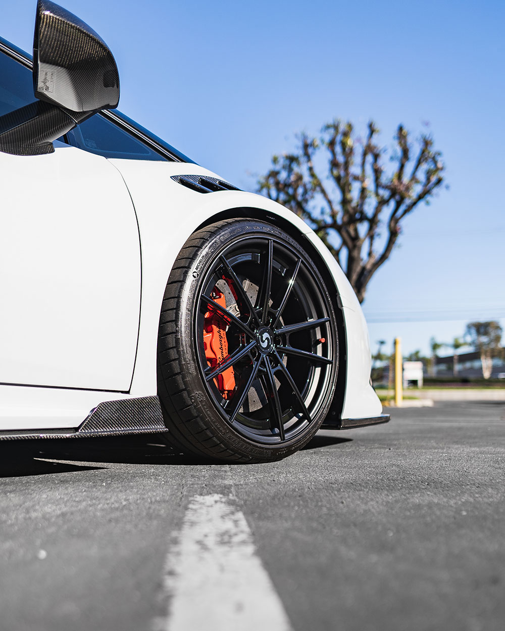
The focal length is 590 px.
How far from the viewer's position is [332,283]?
2.73 m

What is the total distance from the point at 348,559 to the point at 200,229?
146 centimetres

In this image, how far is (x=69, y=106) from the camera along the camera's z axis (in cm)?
173

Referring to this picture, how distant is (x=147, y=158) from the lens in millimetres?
2363

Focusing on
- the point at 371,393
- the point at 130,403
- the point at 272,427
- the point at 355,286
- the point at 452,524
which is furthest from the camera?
the point at 355,286

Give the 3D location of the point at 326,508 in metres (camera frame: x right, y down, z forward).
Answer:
(0.18, 0.47, 1.42)

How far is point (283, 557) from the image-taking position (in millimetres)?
1052

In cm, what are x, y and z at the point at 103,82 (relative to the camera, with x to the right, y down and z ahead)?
(-45, -70, 176)

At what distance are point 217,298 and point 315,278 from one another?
530 mm

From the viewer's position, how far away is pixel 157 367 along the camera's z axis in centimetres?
202

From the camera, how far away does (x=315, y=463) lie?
87.2 inches

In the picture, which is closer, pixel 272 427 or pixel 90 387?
pixel 90 387

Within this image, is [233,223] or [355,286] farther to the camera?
[355,286]

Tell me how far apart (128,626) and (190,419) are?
4.03 feet

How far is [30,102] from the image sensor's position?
2086mm

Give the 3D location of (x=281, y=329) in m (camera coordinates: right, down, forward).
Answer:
(0.12, 0.06, 2.37)

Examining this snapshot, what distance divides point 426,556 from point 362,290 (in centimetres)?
1642

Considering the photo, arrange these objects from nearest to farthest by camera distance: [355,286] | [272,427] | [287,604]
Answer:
[287,604] < [272,427] < [355,286]

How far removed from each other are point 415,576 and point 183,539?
0.46 metres

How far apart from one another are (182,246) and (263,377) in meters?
0.59

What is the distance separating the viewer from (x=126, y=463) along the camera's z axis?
2242mm

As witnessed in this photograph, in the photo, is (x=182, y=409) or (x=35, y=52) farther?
(x=182, y=409)

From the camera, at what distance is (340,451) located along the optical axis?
8.62 feet
